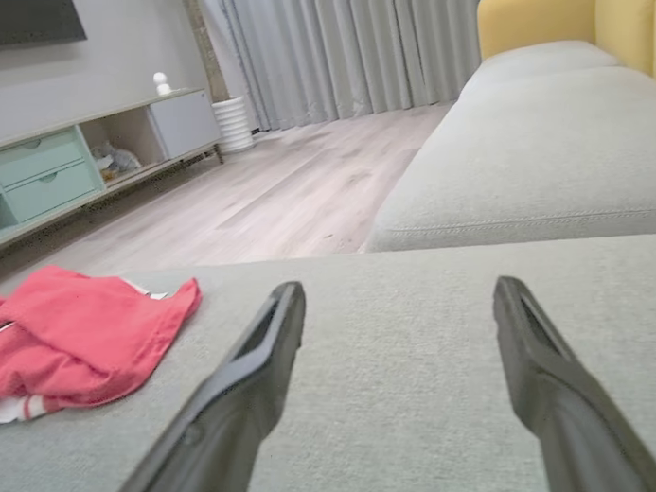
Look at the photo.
Q: What distance separates the crumpled garment at (61, 339) from the camera?
A: About 37.5 cm.
Q: What is the Euclidean distance between pixel (240, 417) and the crumpled garment at (61, 339)?
A: ~35.3 cm
Q: Please report the distance between the lens and pixel (240, 417).
A: Roughly 7.6 cm from the viewpoint.
Q: What's the camera depth reading for pixel (187, 2)?
A: 329.3 cm from the camera.
Q: I need the depth offset of pixel (492, 113) relative to pixel (40, 329), please.
A: Looks like 60.6 cm.
Q: Give me the range from the camera to pixel (261, 24).
A: About 384.0 cm from the camera.
Q: From the camera, how far is pixel (328, 350)?
A: That's 32.0 cm.
